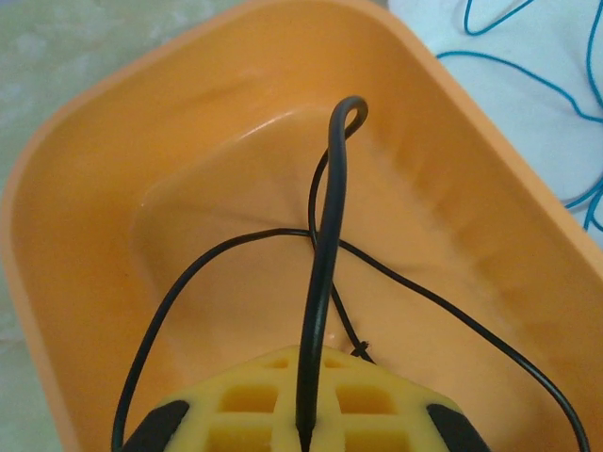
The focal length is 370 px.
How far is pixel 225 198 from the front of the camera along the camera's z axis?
7.37 inches

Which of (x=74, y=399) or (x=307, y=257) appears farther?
(x=307, y=257)

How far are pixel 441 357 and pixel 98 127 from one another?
6.73 inches

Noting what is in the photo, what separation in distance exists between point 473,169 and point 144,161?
14.0cm

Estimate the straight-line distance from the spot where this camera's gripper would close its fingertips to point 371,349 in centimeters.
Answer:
7.9

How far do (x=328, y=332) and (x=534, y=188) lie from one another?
10.0cm

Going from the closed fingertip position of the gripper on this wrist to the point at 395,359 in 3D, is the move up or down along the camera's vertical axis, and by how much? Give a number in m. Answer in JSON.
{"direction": "down", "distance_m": 0.029}

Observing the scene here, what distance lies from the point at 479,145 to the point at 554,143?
93 millimetres

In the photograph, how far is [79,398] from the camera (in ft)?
0.377

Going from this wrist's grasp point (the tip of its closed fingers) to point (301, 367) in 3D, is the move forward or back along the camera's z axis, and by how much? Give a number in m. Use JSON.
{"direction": "back", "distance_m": 0.040}

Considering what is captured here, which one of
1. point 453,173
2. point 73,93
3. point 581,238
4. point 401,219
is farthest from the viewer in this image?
point 73,93

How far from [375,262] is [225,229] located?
7.4 cm

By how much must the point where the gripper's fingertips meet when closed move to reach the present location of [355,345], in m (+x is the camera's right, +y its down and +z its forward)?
(0.023, 0.023, 0.068)

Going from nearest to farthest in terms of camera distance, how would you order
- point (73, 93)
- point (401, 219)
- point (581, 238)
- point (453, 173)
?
point (581, 238) < point (453, 173) < point (401, 219) < point (73, 93)

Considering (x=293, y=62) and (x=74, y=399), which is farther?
(x=293, y=62)

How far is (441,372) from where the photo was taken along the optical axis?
158 millimetres

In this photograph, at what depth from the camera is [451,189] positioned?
0.495 feet

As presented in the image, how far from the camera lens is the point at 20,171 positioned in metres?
0.132

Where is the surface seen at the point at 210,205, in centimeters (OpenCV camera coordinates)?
(-4.6, -1.0, 18.7)

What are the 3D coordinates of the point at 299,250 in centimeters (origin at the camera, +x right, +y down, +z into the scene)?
(-0.1, 1.2, 17.8)

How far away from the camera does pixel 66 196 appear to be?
5.80 inches

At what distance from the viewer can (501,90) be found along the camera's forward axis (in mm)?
193

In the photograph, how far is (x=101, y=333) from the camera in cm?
14.0

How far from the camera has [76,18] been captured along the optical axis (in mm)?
234

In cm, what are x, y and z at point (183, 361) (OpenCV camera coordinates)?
(-5.4, 6.2, 16.8)
